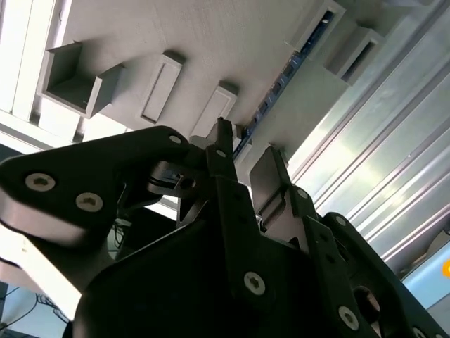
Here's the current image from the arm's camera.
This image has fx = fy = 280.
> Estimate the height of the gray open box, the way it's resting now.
3.8 cm
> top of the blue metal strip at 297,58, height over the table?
2.1 cm
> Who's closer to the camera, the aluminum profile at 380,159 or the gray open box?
the gray open box
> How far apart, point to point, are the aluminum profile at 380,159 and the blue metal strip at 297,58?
13.3 cm
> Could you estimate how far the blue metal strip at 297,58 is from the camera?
19.5 cm
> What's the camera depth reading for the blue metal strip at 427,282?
29.1 cm
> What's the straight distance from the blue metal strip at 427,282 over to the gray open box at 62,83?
39.2 cm
